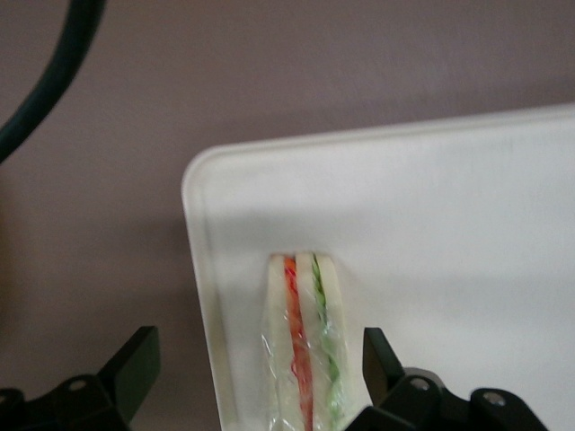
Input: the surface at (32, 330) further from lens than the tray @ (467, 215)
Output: Yep.
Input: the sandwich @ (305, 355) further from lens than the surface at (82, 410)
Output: Yep.
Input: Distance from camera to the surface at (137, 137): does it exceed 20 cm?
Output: Yep.
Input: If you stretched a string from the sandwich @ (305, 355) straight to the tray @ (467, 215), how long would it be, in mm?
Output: The distance is about 151 mm.
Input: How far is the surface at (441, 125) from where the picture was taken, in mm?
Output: Roughly 241 mm from the viewpoint.
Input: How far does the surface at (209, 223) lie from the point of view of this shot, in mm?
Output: The camera is 269 mm from the surface at (209, 223).
